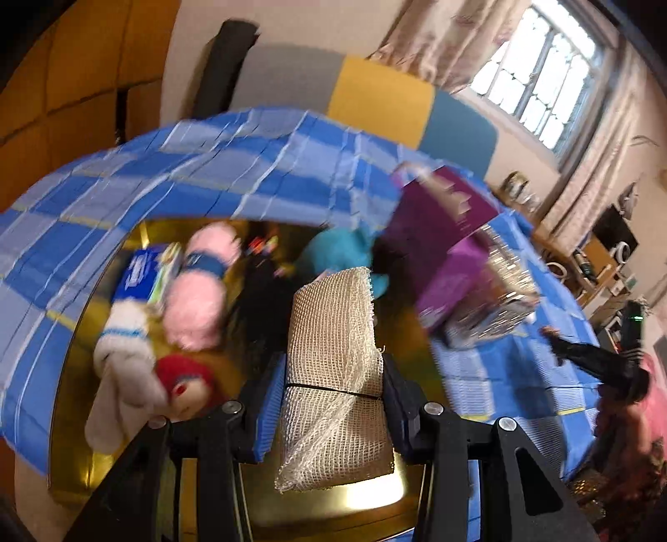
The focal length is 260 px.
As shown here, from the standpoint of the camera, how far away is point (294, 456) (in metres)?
0.080

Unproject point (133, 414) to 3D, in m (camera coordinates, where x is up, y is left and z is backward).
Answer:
(-0.085, 0.137, -0.122)

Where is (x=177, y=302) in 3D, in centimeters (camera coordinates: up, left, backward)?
(-0.8, 12.0, -17.5)

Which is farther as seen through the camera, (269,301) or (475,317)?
(475,317)

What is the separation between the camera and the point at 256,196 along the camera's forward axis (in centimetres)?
37.9

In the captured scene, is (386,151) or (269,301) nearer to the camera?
(269,301)

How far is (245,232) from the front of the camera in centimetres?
25.9

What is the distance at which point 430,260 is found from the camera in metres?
0.208

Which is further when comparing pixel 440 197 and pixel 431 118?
pixel 431 118

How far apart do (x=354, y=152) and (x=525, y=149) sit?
4.358 ft

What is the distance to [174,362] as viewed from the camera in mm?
159

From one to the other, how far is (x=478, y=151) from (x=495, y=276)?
1014 mm

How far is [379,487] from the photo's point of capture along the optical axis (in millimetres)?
151

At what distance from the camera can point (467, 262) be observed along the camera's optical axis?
198mm

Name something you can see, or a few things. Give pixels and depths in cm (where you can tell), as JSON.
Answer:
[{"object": "gold-coloured container", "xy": [363, 500], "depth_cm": 14.1}, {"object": "sparkling silver tissue box", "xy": [500, 292], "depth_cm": 21.2}, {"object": "white plush", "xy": [121, 359], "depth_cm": 13.2}, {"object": "blue band", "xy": [206, 263]}, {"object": "purple box", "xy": [442, 246], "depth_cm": 19.4}, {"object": "turquoise plush", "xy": [342, 250], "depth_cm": 23.2}]

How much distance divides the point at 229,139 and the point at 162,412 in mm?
621

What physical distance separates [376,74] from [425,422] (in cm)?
107.8

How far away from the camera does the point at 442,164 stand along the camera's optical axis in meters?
0.814
